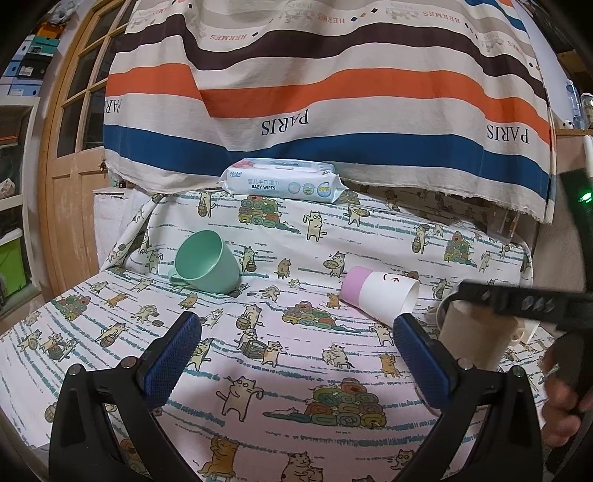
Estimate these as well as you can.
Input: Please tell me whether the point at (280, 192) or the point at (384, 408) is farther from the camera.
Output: point at (280, 192)
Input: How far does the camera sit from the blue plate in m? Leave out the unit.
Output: No blue plate visible
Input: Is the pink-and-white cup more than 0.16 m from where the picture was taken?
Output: Yes
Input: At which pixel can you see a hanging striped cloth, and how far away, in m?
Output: (334, 92), 0.371 m
